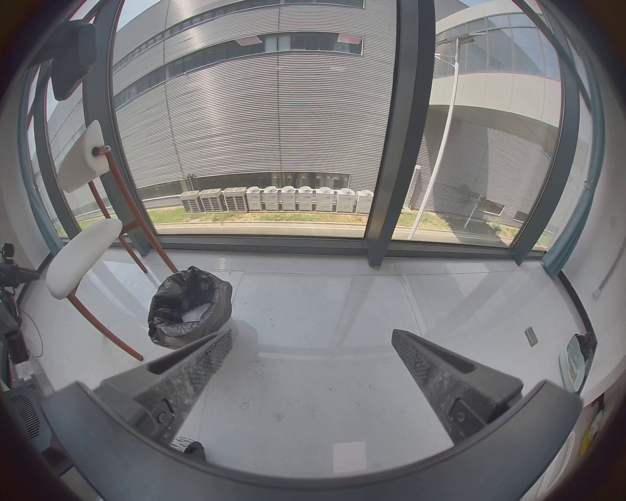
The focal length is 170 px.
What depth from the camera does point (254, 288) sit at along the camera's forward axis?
74.5 cm

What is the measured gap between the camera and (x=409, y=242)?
96.0cm

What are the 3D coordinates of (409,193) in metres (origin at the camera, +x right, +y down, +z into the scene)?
(0.499, -0.299, 0.774)

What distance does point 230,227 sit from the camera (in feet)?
3.013

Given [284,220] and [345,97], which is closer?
[345,97]

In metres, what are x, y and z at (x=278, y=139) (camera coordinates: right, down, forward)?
(-0.142, -0.471, 0.627)

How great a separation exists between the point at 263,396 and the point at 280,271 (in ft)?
1.776

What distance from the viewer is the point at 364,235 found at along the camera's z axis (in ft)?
3.103

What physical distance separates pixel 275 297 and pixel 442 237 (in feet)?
3.554

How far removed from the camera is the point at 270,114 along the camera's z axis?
1.830 ft

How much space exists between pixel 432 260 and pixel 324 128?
95.2cm

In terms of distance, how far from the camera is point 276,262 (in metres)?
0.873

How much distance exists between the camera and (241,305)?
2.215 ft

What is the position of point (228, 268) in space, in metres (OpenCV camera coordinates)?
(-0.439, 0.090, 0.826)

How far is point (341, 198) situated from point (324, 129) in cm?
32.7

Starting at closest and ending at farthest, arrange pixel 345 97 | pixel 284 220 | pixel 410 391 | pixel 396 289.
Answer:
pixel 410 391 < pixel 345 97 < pixel 396 289 < pixel 284 220

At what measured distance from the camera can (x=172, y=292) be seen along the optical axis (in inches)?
16.55

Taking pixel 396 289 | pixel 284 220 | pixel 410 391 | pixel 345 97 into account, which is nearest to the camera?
pixel 410 391

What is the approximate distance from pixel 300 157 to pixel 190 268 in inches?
24.32

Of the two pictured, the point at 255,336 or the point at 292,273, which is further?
the point at 292,273

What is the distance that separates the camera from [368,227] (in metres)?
0.896

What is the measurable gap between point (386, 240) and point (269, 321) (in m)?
0.627

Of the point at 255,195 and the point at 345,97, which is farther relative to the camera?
the point at 255,195
